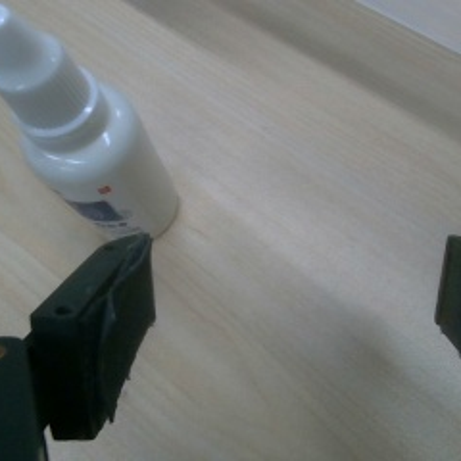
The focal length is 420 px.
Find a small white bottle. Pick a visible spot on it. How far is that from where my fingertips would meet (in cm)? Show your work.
Where the fingertips would meet: at (289, 254), depth: about 11.2 cm
Small white bottle: at (91, 158), depth: about 9.9 cm
Ahead = object depth - fingertip depth = 9.9 - 11.2 = -1.3 cm
Right of the fingertips: about -4.8 cm
Down from the fingertips: about -2.4 cm
Total distance = sqrt(ahead^2 + right^2 + down^2) = sqrt((-1.3)^2 + (-4.8)^2 + (-2.4)^2) = 5.5 cm
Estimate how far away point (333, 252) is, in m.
0.143
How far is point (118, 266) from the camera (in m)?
0.080
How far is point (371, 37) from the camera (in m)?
0.173
